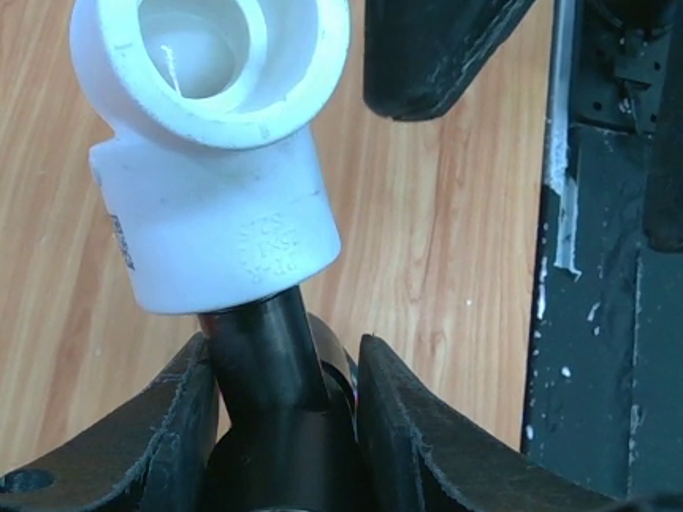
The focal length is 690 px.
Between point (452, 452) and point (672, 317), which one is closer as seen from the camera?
point (452, 452)

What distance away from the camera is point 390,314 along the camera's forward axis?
0.415 metres

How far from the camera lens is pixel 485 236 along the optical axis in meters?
0.439

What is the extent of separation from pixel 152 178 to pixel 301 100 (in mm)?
25

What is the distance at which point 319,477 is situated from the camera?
9.7cm

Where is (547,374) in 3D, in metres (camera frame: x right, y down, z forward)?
(0.123, 0.072, 0.421)

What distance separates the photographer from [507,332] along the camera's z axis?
1.393 ft

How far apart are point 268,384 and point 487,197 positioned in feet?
1.157

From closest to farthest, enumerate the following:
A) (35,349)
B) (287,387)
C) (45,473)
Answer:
(45,473), (287,387), (35,349)

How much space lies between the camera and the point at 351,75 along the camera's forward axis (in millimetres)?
452

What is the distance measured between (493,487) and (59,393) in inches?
13.61

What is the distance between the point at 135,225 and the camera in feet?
0.340

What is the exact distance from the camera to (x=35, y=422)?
14.30 inches

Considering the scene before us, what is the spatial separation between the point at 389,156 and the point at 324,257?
0.338 m

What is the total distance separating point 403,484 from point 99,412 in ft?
1.049

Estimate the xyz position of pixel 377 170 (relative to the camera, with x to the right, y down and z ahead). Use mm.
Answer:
(22, -54, 438)

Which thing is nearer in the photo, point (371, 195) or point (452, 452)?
point (452, 452)

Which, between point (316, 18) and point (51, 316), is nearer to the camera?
point (316, 18)

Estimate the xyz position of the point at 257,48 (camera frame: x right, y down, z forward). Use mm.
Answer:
(-13, -31, 103)

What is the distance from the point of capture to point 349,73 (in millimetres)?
452

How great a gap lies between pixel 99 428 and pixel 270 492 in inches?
0.98

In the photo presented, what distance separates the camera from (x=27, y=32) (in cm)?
42.1

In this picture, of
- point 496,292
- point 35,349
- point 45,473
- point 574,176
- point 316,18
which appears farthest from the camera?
point 574,176
